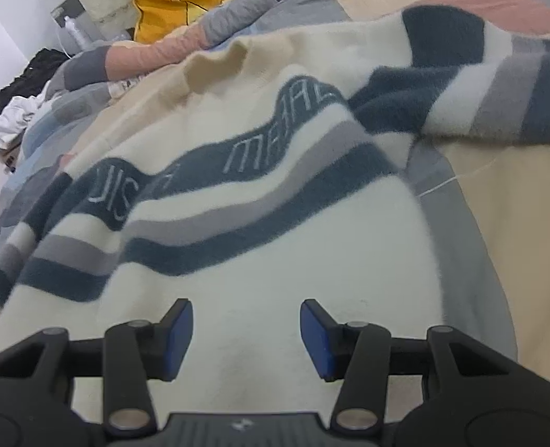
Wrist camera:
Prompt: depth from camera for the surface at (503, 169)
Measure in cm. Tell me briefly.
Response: Maybe 22.3 centimeters.

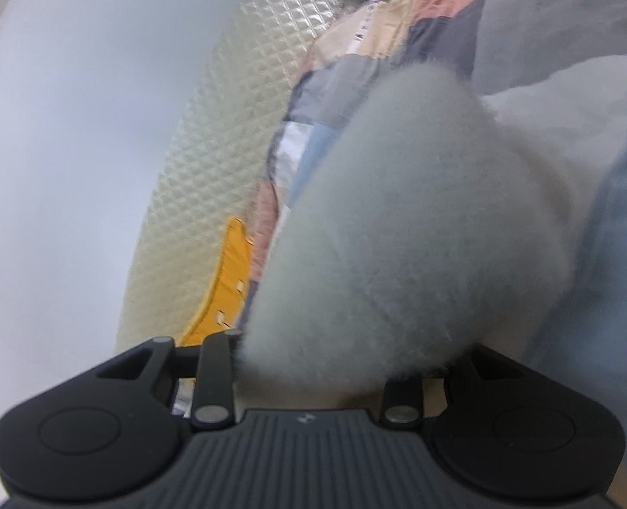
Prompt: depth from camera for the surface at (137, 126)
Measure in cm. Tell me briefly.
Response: Maybe 107.7 centimeters.

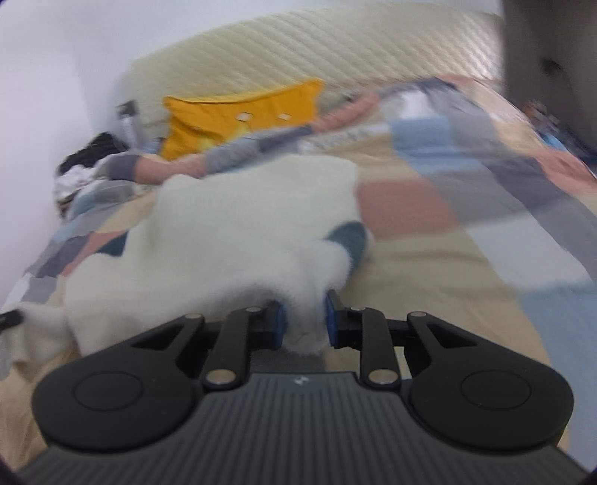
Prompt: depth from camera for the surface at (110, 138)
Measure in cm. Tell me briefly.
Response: Maybe 121.9 centimeters.

